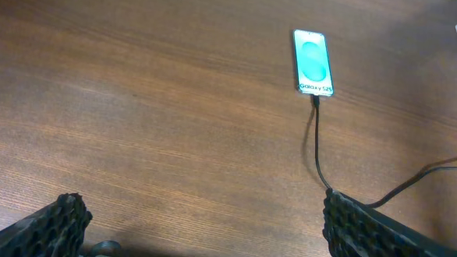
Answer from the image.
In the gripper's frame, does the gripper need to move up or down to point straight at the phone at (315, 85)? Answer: down
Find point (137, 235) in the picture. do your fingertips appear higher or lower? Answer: higher
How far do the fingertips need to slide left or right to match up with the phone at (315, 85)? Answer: right 202 mm
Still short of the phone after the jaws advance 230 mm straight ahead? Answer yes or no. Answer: yes
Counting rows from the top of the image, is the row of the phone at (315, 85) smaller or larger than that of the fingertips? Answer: smaller
